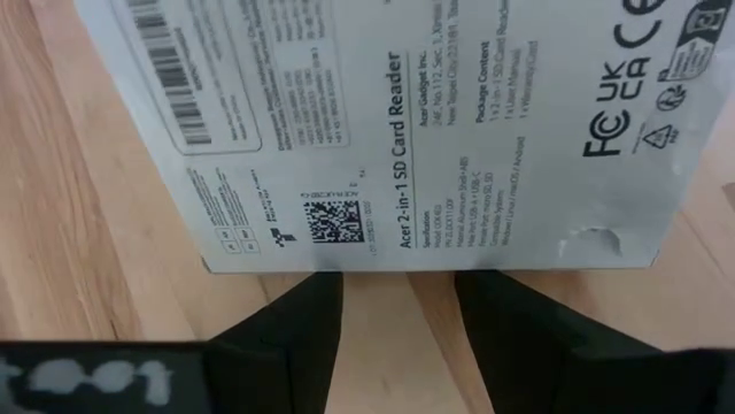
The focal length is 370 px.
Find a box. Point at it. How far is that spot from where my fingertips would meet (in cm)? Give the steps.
Where the fingertips would meet: pixel (404, 275), depth ≈ 11.0 cm
Box: pixel (381, 133), depth ≈ 6.9 cm
Forward = object depth - fingertip depth = 6.9 - 11.0 = -4.1 cm
Right of the fingertips ≈ -0.8 cm
Down from the fingertips ≈ -3.3 cm
Total distance = √(forward² + right² + down²) = √((-4.1)² + (-0.8)² + (-3.3)²) = 5.3 cm
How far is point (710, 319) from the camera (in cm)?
10.4
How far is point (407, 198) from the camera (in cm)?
7.8
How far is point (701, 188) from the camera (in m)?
0.11
